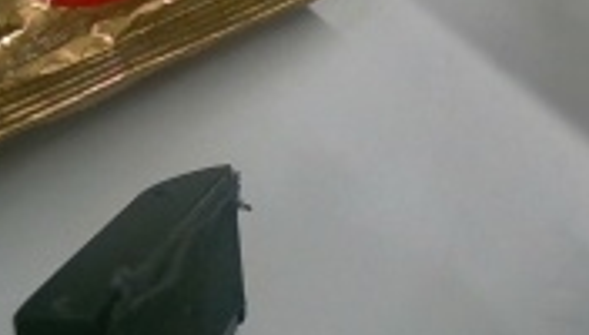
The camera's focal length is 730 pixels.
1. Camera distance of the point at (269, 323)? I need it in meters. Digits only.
0.146
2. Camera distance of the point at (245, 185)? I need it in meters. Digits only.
0.160
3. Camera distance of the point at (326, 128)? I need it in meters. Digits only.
0.163
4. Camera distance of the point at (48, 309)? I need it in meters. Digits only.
0.071
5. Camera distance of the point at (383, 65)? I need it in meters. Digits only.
0.169
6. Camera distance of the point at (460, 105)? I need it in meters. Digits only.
0.161
